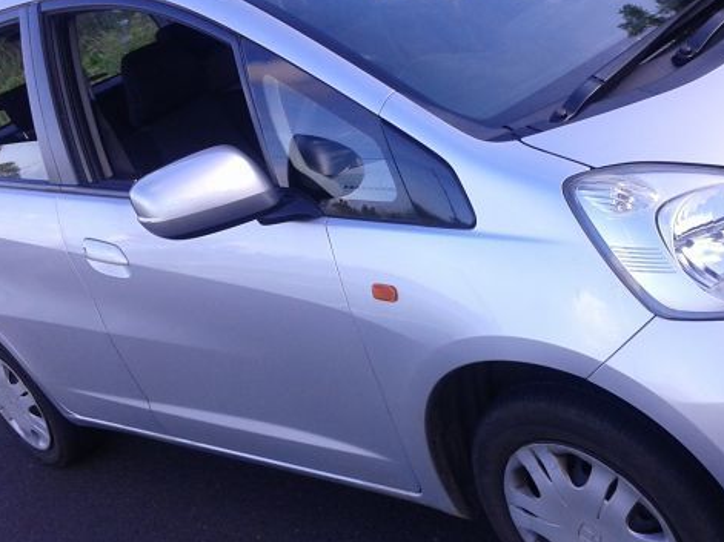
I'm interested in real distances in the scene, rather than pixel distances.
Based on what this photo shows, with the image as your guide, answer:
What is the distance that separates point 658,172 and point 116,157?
1.91 metres

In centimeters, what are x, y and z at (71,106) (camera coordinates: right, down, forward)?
(-84, -48, 406)

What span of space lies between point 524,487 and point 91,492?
7.11 ft

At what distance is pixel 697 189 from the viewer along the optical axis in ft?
8.63

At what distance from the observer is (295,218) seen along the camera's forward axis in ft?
10.6

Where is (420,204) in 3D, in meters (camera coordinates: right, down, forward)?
(0.13, -0.14, 2.98)

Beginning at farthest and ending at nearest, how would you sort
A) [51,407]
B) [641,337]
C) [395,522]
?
[51,407]
[395,522]
[641,337]

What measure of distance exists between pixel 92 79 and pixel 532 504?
194 cm

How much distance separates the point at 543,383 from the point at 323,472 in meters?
0.95

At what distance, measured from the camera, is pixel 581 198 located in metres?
2.71

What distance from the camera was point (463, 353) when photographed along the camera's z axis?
288cm

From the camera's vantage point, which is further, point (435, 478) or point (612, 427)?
point (435, 478)

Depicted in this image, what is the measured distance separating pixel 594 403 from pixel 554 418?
10 cm

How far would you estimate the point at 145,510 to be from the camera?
4533 millimetres

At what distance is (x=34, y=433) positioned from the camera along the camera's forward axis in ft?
16.3

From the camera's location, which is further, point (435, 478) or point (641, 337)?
point (435, 478)

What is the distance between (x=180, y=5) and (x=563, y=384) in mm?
1453

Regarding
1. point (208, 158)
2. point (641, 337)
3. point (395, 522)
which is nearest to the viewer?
point (641, 337)

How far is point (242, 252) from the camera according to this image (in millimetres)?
3340

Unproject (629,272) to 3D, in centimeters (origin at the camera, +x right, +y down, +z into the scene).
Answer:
(52, 0, 261)

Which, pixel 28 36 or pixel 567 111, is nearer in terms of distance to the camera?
pixel 567 111

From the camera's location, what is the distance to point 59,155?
4.04 meters

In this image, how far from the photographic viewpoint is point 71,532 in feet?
14.9
